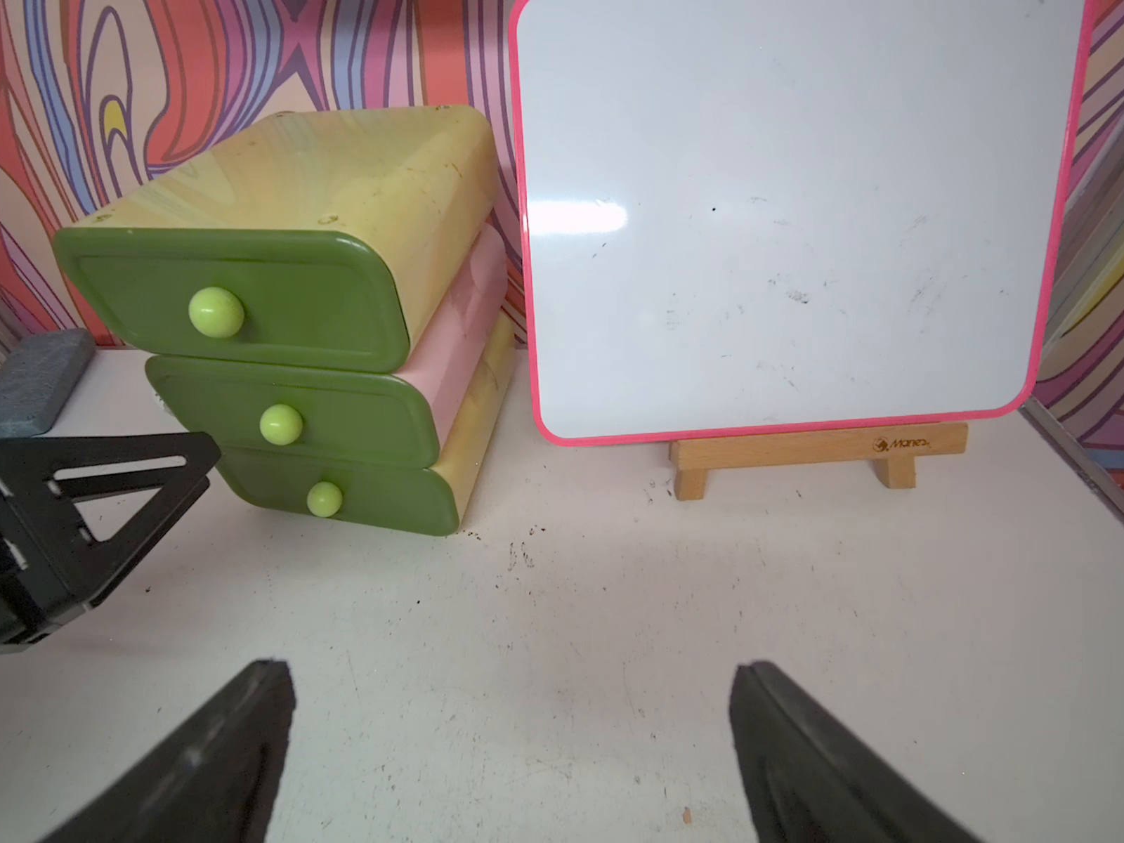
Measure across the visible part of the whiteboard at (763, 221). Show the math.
Actual size ≈ 34.9 cm
Edge pixels: (523, 221), (1060, 221)
Size in pixels = 1060 - 523 = 537 px
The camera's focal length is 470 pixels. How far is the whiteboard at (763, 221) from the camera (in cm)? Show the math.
Distance = focal length · actual size / size in pixels = 470 · 34.9 / 537 = 30.5 cm
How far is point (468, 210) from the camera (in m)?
0.302
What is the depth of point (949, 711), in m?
0.260
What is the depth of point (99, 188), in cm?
51.2
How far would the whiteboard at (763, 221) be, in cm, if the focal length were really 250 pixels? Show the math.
Distance = focal length · actual size / size in pixels = 250 · 34.9 / 537 = 16.2 cm
